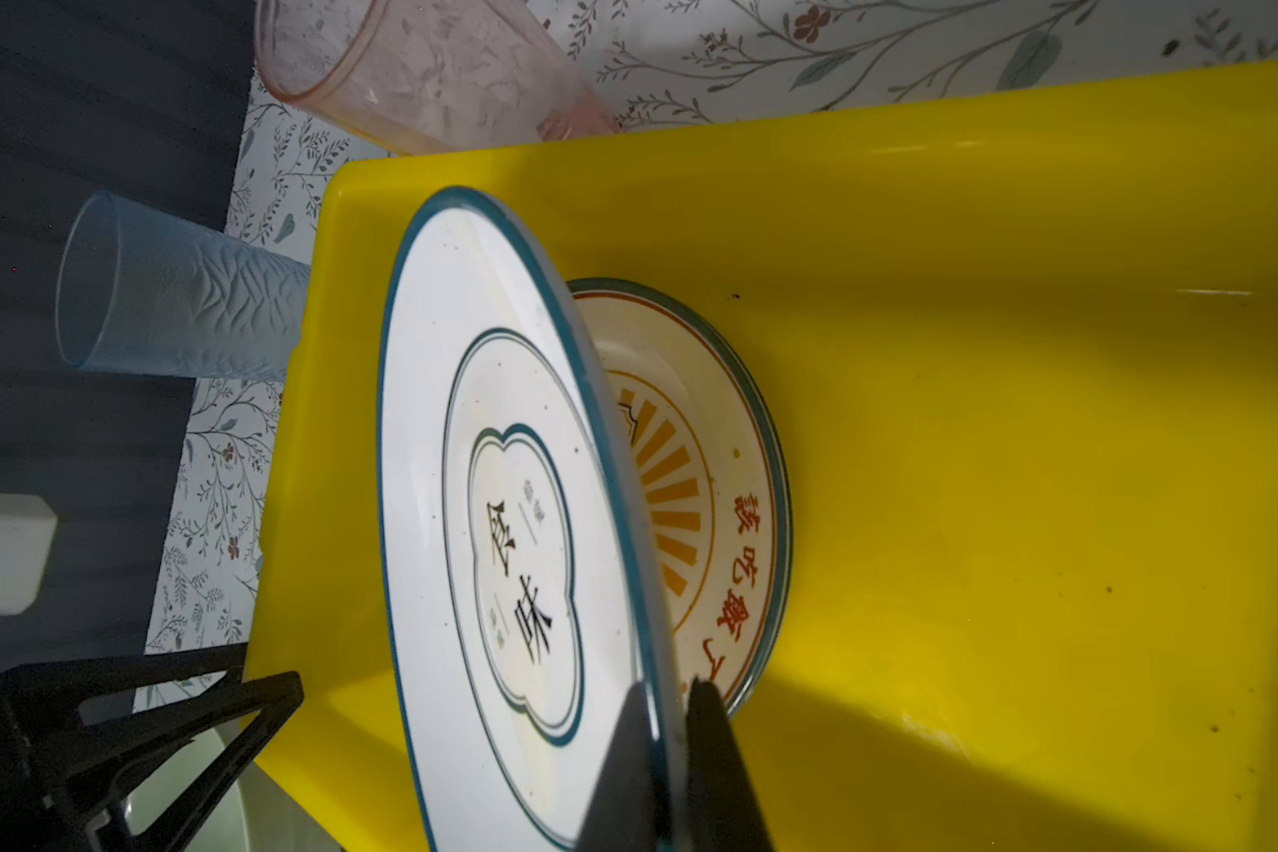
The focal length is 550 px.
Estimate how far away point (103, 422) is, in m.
0.504
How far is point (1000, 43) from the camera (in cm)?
20.5
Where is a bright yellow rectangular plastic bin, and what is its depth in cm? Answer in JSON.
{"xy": [1105, 325], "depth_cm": 17.8}
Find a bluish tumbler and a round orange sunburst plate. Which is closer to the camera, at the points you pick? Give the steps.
Bluish tumbler: pixel (174, 298), depth ≈ 26.8 cm
Round orange sunburst plate: pixel (691, 407), depth ≈ 22.6 cm
Compare the depths: 22.6 < 26.8
Closer: round orange sunburst plate
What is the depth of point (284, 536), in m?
0.243
